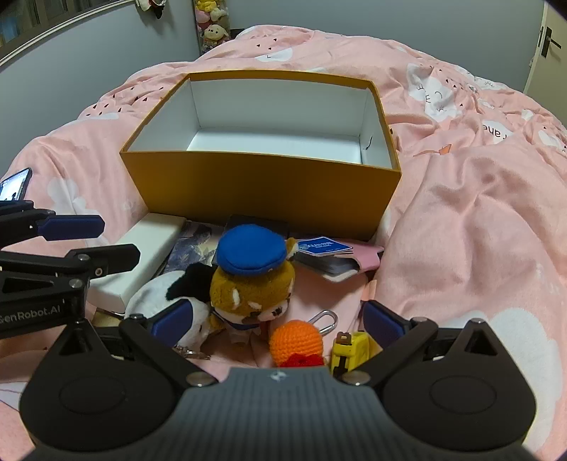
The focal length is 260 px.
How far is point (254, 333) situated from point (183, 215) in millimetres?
179

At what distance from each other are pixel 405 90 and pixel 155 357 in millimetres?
633

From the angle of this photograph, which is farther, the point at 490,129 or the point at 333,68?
the point at 333,68

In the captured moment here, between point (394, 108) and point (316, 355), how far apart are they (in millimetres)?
472

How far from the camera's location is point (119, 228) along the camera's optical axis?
11.58 inches

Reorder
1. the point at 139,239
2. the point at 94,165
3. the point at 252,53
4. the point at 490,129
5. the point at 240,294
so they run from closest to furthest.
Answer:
1. the point at 240,294
2. the point at 139,239
3. the point at 94,165
4. the point at 490,129
5. the point at 252,53

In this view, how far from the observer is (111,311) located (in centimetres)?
21.8

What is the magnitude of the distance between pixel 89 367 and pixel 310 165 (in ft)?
0.735

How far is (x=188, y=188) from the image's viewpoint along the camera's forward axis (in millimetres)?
281

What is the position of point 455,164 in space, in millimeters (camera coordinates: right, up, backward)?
(215, 90, -262)

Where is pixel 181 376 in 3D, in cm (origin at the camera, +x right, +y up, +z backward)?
(-2.4, -3.4, -5.6)

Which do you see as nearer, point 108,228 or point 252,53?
point 108,228

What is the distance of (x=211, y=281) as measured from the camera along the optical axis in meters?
0.207

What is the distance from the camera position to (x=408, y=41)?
4.422 ft

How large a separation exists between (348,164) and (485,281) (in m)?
0.163

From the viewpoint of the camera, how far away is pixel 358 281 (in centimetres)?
26.4

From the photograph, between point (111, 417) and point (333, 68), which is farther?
point (333, 68)

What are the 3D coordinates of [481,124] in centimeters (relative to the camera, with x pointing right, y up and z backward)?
(38.5, 21.8, -36.1)

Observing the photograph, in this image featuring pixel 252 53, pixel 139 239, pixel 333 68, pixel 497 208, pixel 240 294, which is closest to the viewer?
pixel 240 294

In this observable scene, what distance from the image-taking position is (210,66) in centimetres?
53.6

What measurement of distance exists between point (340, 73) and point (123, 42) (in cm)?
149.7

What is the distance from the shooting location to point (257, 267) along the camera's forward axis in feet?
0.563

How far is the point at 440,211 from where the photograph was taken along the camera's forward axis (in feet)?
0.799
